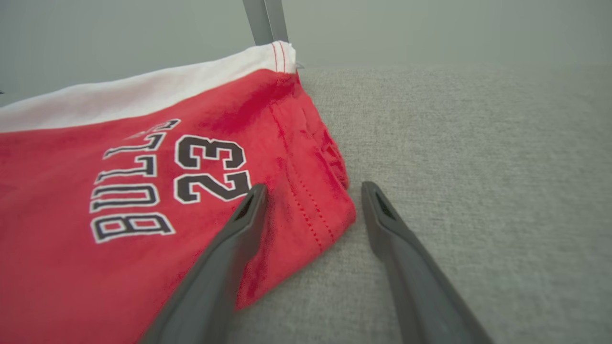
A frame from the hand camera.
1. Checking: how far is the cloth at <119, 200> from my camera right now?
about 9.0 centimetres
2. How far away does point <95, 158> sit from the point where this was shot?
about 10.3 centimetres
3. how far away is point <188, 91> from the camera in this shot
about 14.7 centimetres
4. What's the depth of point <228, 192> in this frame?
about 10.5 centimetres
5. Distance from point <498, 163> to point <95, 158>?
about 18.3 centimetres
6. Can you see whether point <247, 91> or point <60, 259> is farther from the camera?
point <247, 91>
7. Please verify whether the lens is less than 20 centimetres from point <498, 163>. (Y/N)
Y
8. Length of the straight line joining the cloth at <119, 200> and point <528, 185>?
about 16.7 centimetres
